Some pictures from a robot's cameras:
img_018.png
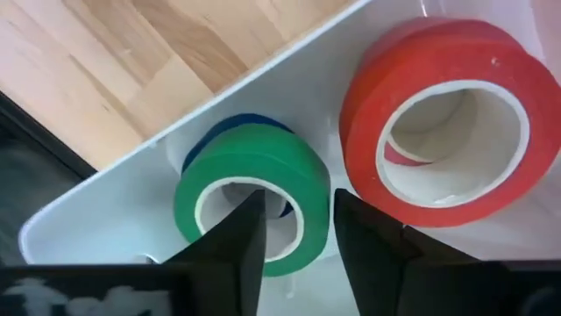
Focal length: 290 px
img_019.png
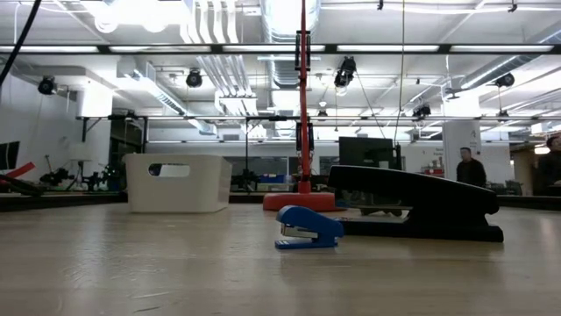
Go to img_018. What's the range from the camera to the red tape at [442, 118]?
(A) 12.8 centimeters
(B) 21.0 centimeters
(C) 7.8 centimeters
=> (A) 12.8 centimeters
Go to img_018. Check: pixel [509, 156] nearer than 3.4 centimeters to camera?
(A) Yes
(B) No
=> (B) No
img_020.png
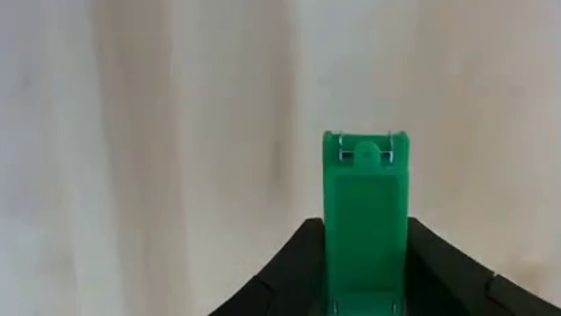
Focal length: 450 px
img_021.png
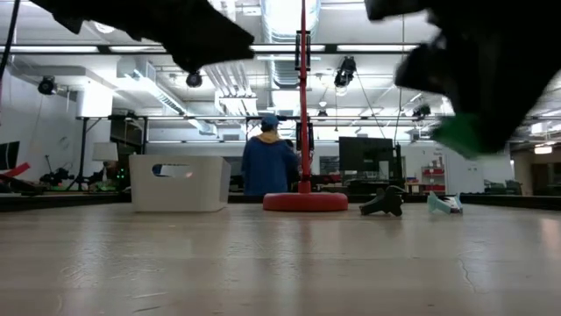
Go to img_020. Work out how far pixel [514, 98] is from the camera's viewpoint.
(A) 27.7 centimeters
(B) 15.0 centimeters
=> (B) 15.0 centimeters
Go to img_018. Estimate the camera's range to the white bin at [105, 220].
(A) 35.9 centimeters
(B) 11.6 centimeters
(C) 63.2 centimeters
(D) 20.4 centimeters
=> (B) 11.6 centimeters
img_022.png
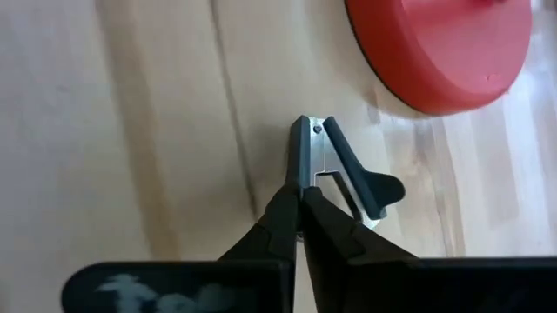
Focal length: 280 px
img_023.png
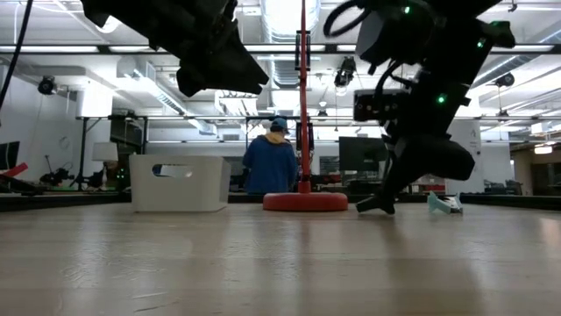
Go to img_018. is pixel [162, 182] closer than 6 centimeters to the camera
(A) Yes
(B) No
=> (B) No
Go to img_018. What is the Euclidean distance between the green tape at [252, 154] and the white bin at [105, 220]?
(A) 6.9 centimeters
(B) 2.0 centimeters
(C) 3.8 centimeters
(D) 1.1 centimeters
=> (A) 6.9 centimeters
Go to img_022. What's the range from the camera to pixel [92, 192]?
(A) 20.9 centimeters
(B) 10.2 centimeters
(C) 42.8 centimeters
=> (B) 10.2 centimeters
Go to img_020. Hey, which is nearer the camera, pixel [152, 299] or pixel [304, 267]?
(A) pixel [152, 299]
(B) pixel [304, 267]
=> (B) pixel [304, 267]
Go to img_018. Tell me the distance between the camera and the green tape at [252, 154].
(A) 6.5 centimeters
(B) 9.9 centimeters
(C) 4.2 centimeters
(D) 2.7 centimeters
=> (B) 9.9 centimeters
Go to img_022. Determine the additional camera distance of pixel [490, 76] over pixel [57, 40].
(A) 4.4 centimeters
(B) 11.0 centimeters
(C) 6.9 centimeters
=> (C) 6.9 centimeters
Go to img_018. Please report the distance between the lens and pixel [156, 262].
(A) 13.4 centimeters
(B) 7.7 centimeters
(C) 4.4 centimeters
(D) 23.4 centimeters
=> (A) 13.4 centimeters
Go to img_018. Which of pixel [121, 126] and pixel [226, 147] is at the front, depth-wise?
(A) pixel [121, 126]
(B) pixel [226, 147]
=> (B) pixel [226, 147]
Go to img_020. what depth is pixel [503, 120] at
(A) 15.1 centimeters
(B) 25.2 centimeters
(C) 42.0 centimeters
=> (A) 15.1 centimeters
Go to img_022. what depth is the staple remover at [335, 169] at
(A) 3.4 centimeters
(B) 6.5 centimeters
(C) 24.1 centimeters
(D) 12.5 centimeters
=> (D) 12.5 centimeters
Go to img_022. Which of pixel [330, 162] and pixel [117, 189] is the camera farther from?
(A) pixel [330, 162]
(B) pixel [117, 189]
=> (A) pixel [330, 162]
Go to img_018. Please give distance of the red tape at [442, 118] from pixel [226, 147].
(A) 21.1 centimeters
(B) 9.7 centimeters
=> (B) 9.7 centimeters
